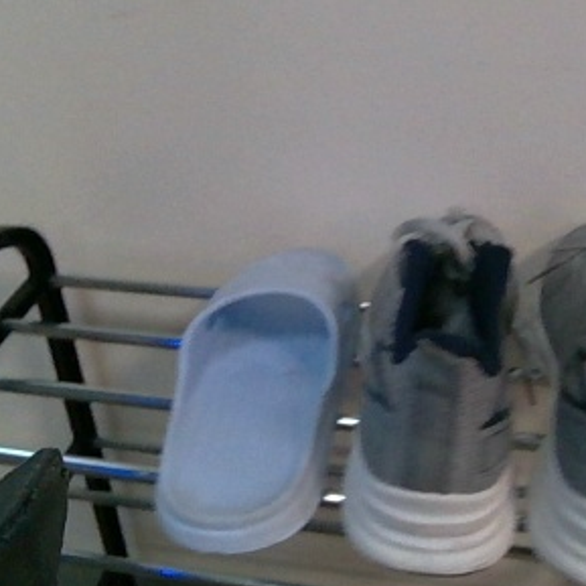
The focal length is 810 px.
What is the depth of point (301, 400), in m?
0.43
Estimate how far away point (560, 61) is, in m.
0.49
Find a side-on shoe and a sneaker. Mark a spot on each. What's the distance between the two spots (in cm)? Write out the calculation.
Side-on shoe: at (266, 353), depth ~ 46.4 cm
Sneaker: at (428, 509), depth ~ 37.1 cm
Gap across the image ~ 10.5 cm
Depth gap = 46.4 - 37.1 = 9.3 cm
Distance = sqrt(gap across the image**2 + depth gap**2) = sqrt(10.5**2 + 9.3**2) = 14.0 cm
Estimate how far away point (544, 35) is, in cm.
48.6
